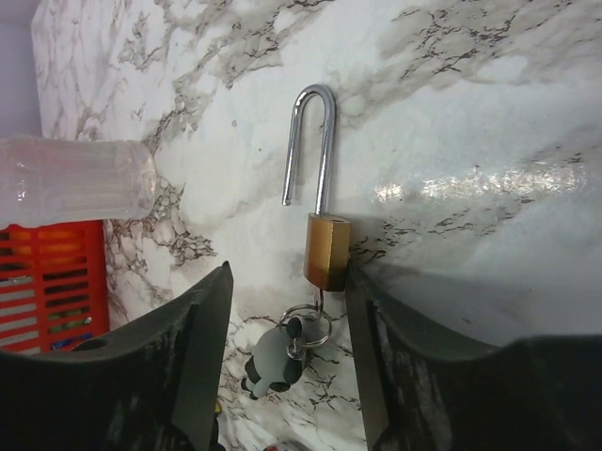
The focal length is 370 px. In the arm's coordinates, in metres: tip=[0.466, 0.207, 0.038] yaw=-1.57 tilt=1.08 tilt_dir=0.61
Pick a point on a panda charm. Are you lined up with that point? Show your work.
Panda charm: at (275, 366)
Going straight down, the gripper lands at: (304, 273)
Error right in the picture ≈ -0.012 m
Error up in the picture ≈ -0.042 m
Picture right, in the arm's axes = (cos(yaw), sin(yaw)) = (cos(-1.57), sin(-1.57)) = (0.001, -1.000)
Picture up, in the arm's axes = (-sin(yaw), cos(yaw)) = (1.000, 0.001)
Move = error right × picture right + error up × picture up = -0.012 × (0.001, -1.000) + (-0.042) × (1.000, 0.001) = (-0.042, 0.012) m
Target = tip + move = (0.466, 0.207) + (-0.042, 0.012) = (0.424, 0.219) m
Distance to move = √((-0.042)² + 0.012²) = 0.044 m
Lined up (within 0.02 m)? 0.044 ≥ 0.02, so no
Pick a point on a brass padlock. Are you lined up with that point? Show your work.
Brass padlock: at (329, 232)
Going straight down, the gripper lands at: (304, 273)
Error right in the picture ≈ 0.017 m
Error up in the picture ≈ 0.018 m
Picture right, in the arm's axes = (cos(yaw), sin(yaw)) = (cos(-1.57), sin(-1.57)) = (0.001, -1.000)
Picture up, in the arm's axes = (-sin(yaw), cos(yaw)) = (1.000, 0.001)
Move = error right × picture right + error up × picture up = 0.017 × (0.001, -1.000) + 0.018 × (1.000, 0.001) = (0.018, -0.017) m
Target = tip + move = (0.466, 0.207) + (0.018, -0.017) = (0.484, 0.190) m
Distance to move = √(0.018² + (-0.017)²) = 0.025 m
Lined up (within 0.02 m)? 0.025 ≥ 0.02, so no
